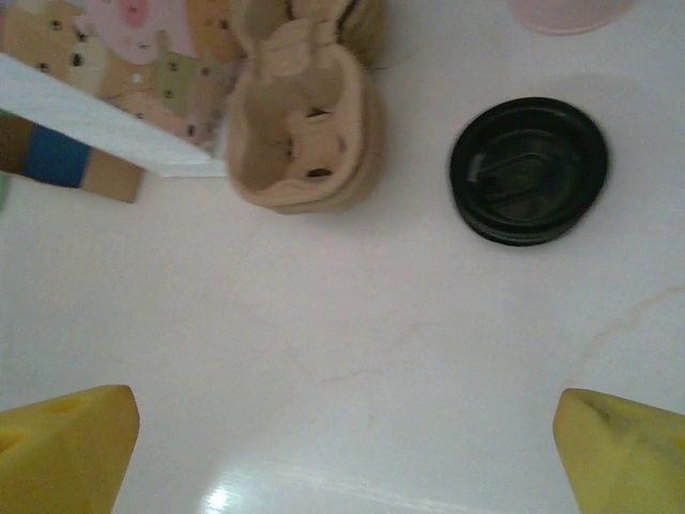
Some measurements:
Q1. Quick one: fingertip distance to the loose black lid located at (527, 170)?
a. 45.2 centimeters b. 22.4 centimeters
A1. b

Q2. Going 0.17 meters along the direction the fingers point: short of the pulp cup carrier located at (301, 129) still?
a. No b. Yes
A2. b

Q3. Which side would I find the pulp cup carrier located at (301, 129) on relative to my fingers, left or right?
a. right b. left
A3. b

